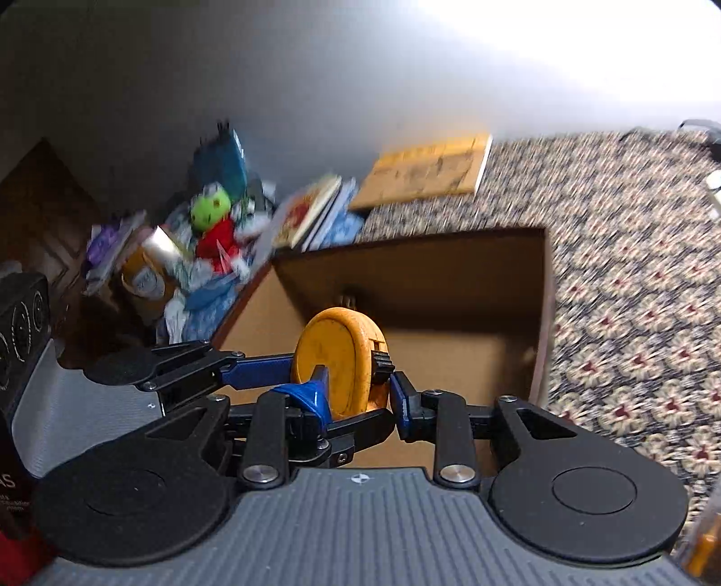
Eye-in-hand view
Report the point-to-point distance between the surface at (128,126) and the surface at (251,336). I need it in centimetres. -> Roughly 121.0 centimetres in a straight line.
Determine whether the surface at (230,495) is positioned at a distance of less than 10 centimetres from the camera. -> yes
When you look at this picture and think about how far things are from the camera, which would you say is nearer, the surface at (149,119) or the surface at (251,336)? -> That's the surface at (251,336).
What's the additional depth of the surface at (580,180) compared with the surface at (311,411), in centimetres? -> Estimated 27.9 centimetres.
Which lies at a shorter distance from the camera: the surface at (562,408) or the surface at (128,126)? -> Going with the surface at (562,408).
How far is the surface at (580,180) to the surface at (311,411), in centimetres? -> Looks like 46.6 centimetres.
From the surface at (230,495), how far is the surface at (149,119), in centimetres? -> 128.8 centimetres or so.
